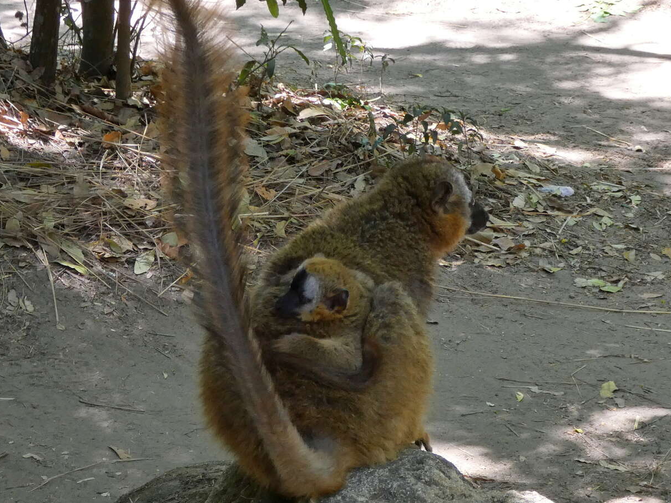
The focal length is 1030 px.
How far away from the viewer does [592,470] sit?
195 inches

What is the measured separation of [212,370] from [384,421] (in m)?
0.62

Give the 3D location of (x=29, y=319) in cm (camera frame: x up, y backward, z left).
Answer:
(-38, -587, 172)

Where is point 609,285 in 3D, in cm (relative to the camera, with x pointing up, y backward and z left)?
(-23, -687, -184)

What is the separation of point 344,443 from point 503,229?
426 centimetres

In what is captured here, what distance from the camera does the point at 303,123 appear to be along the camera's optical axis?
816 centimetres

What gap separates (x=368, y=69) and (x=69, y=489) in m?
5.98

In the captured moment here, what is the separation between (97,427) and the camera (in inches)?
205

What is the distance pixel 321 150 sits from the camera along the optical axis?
25.9 ft

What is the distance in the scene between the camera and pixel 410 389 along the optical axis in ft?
12.2

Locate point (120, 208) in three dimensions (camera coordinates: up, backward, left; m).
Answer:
(0.28, -6.70, 1.38)

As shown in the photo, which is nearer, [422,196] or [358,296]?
[358,296]

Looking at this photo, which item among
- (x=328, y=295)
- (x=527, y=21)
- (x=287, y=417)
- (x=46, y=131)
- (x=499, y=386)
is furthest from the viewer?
(x=527, y=21)

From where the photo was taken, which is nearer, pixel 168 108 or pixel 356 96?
pixel 168 108

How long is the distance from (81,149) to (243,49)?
2.78m

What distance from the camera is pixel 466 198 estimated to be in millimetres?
4735

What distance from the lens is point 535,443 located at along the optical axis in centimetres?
519

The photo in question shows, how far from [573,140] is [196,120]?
6832 mm

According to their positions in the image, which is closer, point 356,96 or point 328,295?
point 328,295

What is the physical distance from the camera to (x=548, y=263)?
7.12 m

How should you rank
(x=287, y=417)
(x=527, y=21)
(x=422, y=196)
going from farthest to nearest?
(x=527, y=21) → (x=422, y=196) → (x=287, y=417)

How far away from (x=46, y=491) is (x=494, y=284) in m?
3.33

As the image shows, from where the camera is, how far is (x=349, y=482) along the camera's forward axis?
309 cm
